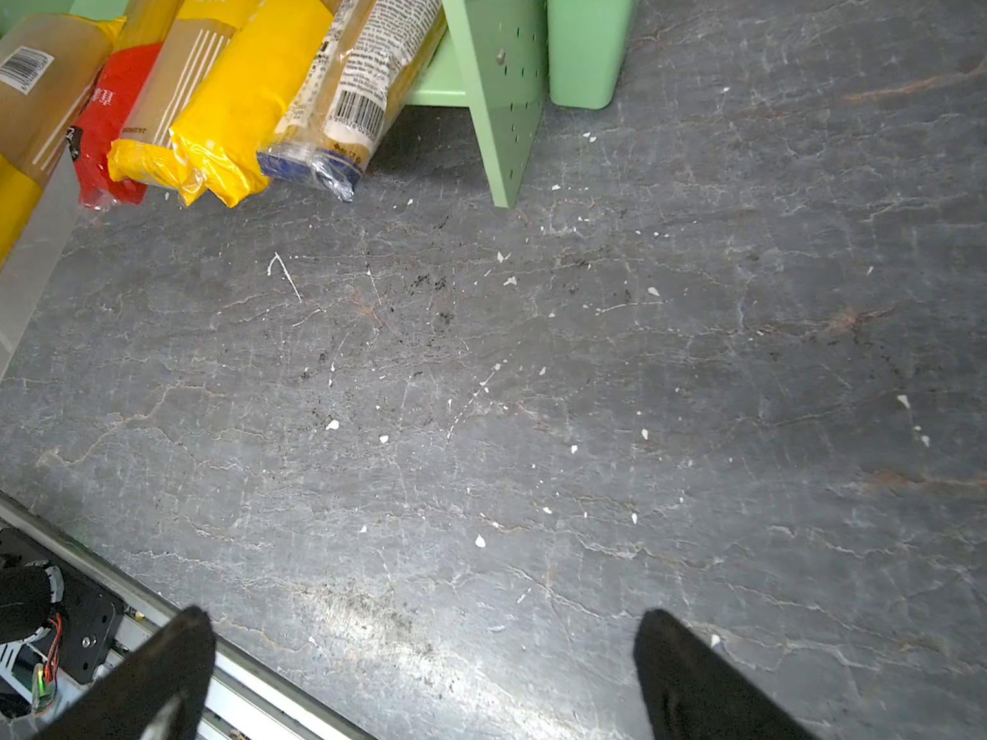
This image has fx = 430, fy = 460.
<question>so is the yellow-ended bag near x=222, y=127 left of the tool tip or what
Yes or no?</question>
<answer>Yes</answer>
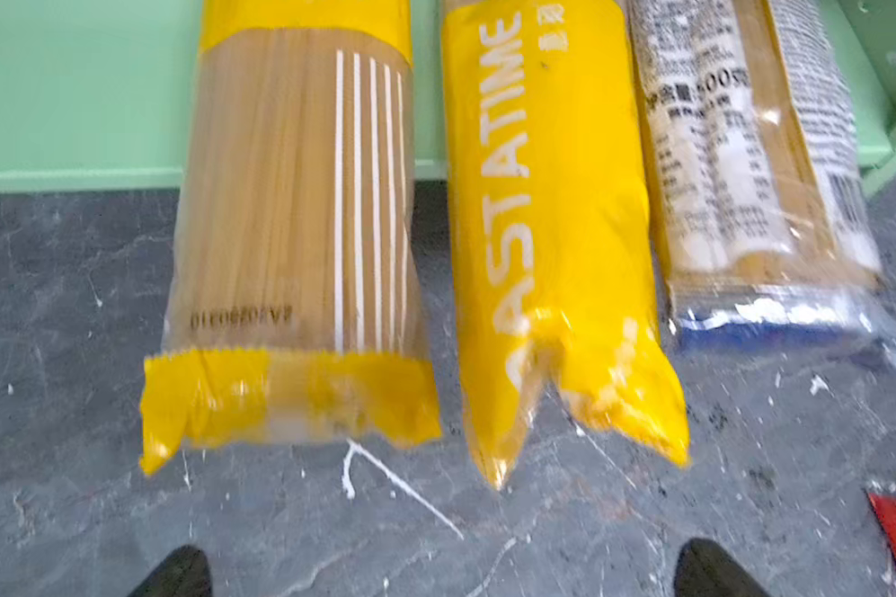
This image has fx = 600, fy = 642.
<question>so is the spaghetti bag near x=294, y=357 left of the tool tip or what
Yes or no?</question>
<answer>Yes</answer>
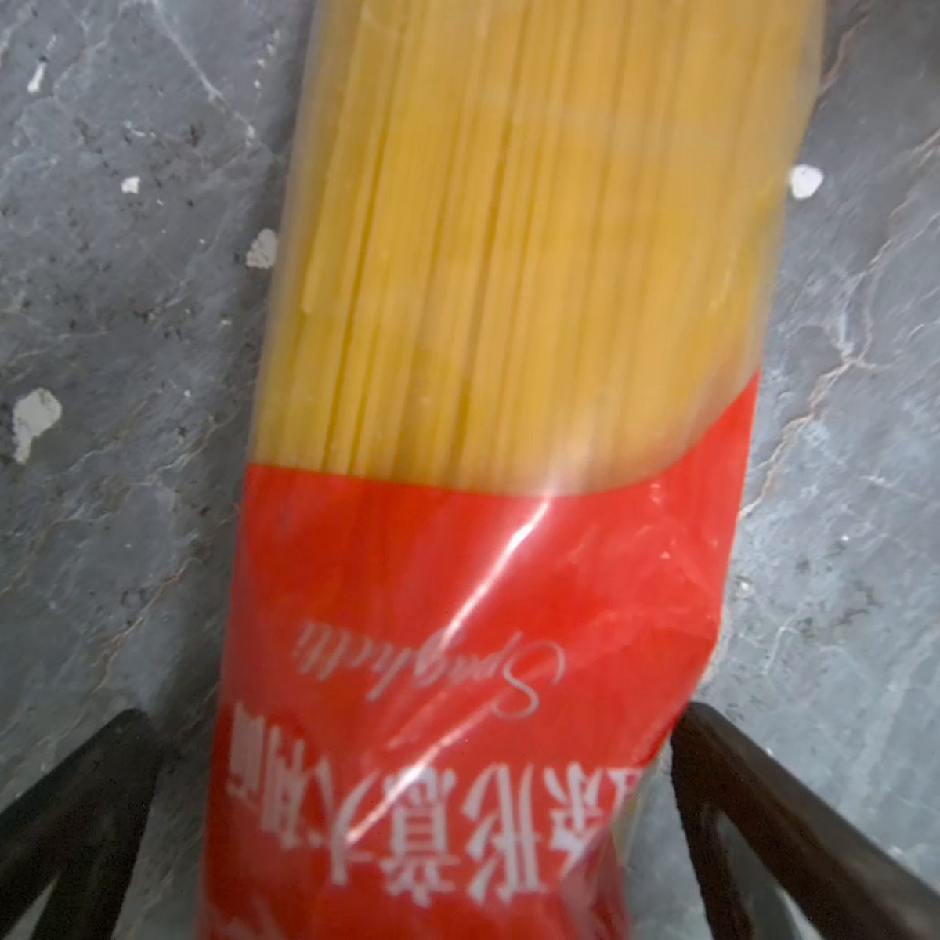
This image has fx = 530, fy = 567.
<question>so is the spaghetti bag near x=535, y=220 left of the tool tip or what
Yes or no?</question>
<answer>No</answer>
